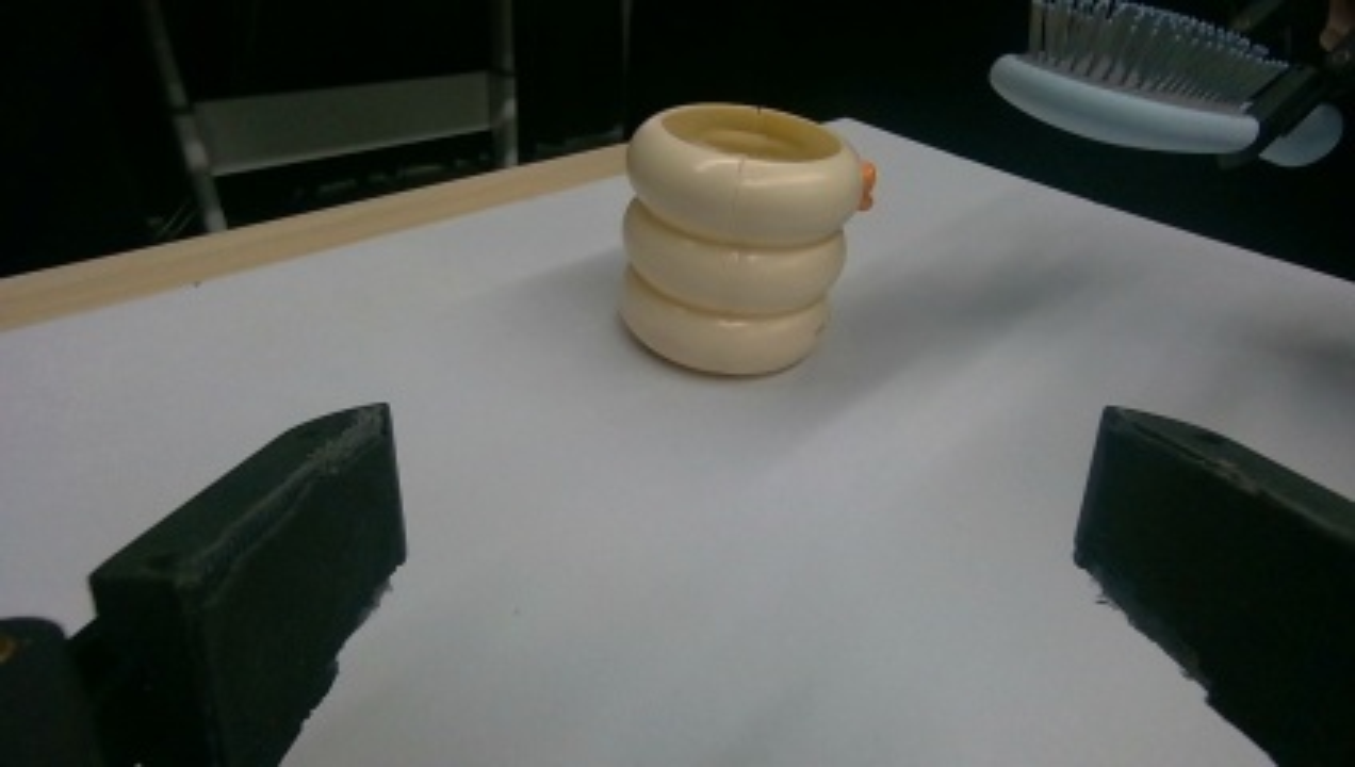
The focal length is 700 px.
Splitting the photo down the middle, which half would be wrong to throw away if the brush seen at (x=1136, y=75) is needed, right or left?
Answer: right
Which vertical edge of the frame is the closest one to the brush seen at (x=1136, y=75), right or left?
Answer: right
